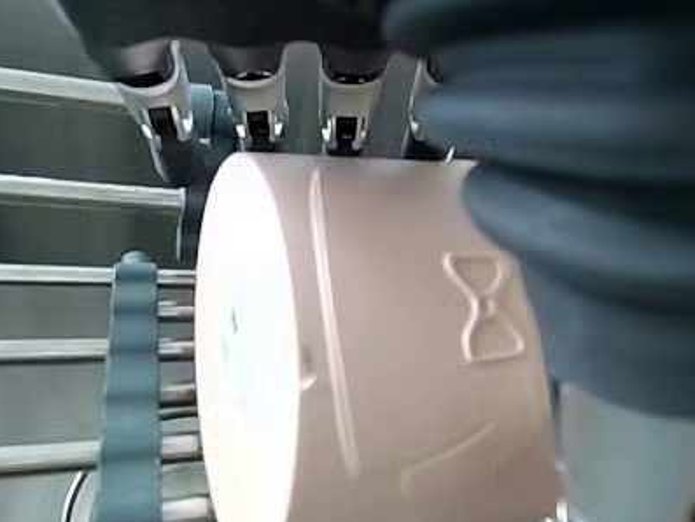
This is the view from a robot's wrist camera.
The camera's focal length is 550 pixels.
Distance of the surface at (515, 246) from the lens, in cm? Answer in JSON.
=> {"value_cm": 6.8}
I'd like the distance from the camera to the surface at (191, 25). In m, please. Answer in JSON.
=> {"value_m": 0.093}
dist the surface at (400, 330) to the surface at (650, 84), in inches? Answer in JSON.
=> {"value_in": 2.2}
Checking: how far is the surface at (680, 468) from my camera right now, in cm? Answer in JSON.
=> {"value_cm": 6.6}
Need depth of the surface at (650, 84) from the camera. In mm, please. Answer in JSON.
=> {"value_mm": 49}
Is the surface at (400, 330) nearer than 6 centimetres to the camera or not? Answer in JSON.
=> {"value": false}
